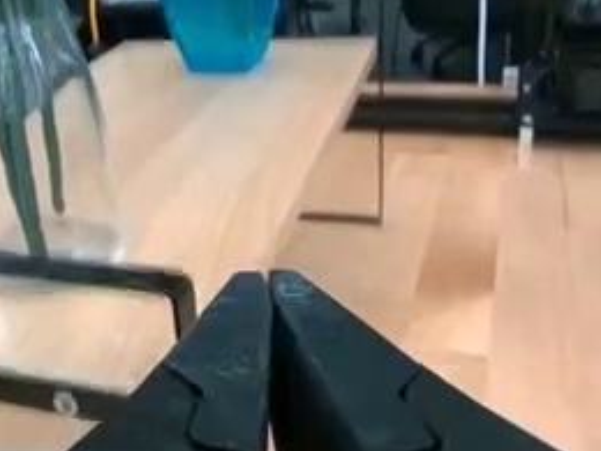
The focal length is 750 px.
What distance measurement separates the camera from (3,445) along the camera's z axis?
0.389 metres

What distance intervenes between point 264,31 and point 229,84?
0.163ft

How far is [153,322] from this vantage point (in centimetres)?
22.9

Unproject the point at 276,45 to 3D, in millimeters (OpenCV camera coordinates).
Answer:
(-19, -133, 551)

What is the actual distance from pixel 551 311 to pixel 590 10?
18.5cm

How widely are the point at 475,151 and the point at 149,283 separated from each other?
0.611 meters

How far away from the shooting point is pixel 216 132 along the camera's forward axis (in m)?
0.387

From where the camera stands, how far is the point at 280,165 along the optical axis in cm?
34.4

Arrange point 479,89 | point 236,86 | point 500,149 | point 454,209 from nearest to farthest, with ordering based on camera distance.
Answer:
point 236,86, point 454,209, point 500,149, point 479,89

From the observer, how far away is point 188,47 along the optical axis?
48.2cm

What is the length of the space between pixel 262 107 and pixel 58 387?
0.253m

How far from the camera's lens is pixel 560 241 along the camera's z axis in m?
0.588

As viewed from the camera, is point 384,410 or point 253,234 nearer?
point 384,410

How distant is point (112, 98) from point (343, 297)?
0.670 feet

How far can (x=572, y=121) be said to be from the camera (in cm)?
75.5

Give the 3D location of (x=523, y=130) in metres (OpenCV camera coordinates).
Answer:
(0.207, -0.092, 0.752)

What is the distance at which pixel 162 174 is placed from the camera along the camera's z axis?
0.340 metres

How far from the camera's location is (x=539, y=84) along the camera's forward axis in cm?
82.3

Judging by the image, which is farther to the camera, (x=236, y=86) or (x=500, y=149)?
(x=500, y=149)

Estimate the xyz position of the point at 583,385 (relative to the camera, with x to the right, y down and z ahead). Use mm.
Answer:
(149, 85, 439)

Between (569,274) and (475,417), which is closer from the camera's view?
(475,417)

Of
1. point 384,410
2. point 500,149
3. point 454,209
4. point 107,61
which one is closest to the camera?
point 384,410

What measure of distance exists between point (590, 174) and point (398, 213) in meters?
0.183
